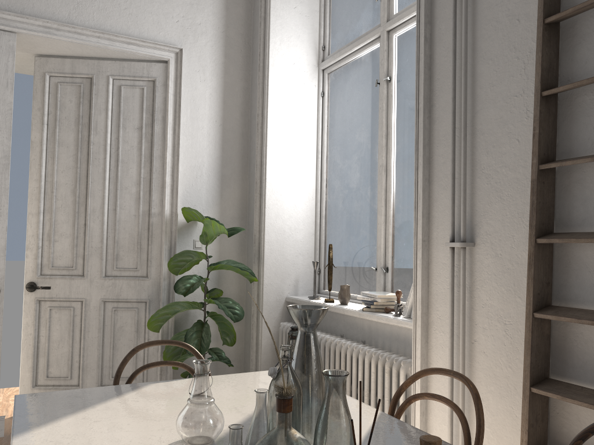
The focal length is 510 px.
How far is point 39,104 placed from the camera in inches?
160

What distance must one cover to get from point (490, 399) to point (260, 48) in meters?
3.24

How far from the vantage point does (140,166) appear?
13.5ft

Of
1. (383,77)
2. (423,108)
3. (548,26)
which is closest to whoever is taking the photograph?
(548,26)

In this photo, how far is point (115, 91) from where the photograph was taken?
4.12m

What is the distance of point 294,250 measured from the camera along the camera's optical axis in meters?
4.21

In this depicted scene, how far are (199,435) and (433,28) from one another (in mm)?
2053

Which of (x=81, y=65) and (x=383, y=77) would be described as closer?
(x=383, y=77)

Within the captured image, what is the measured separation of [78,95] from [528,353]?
3.75 m

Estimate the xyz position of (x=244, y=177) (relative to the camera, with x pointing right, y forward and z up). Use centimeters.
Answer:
(-45, 441, 42)

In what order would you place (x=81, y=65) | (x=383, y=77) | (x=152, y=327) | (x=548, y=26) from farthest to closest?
(x=81, y=65) → (x=152, y=327) → (x=383, y=77) → (x=548, y=26)

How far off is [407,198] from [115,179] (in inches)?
90.5

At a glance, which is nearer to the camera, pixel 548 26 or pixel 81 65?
pixel 548 26

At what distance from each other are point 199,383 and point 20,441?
1.67 ft

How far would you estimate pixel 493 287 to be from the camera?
6.77ft

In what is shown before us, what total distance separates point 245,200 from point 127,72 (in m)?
1.39

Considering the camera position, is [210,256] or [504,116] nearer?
[504,116]

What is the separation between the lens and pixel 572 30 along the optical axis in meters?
1.80

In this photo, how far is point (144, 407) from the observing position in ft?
5.64

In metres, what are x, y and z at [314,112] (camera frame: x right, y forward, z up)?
(0.15, 4.33, 0.97)

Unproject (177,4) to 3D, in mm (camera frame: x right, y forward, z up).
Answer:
(-970, 4184, 1808)

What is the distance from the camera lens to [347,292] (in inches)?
140

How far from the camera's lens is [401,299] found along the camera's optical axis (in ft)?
11.0
